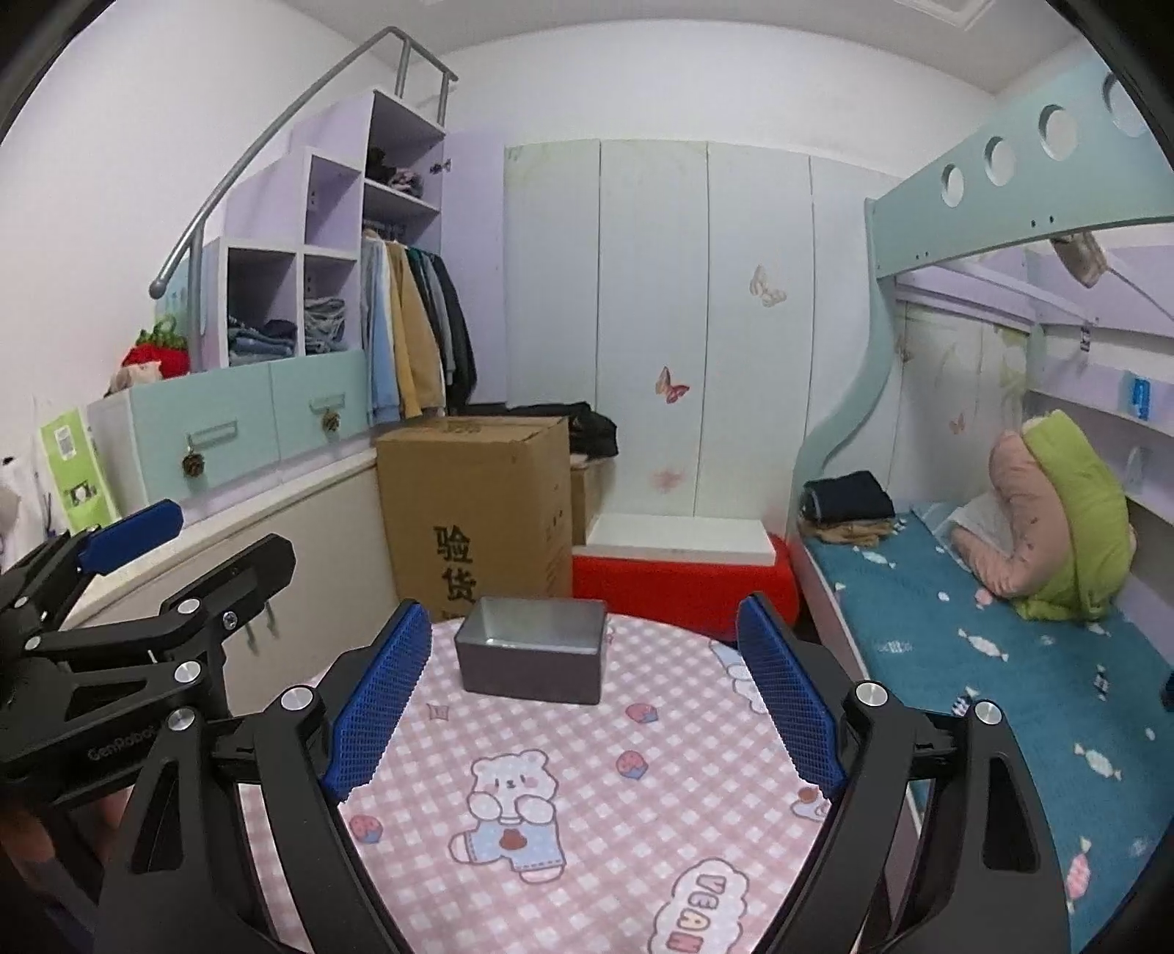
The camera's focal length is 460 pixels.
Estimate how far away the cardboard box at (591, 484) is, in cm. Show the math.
Physical size ≈ 25.3 cm
Opposite edges: (591, 460), (591, 530)
Apparent size = 530 - 460 = 70 px
Distance from the camera = focal length * physical size / apparent size = 460 * 25.3 / 70 = 166.3 cm
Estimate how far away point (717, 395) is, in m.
1.608
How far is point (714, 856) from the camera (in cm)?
24.5
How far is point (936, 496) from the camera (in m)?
1.479
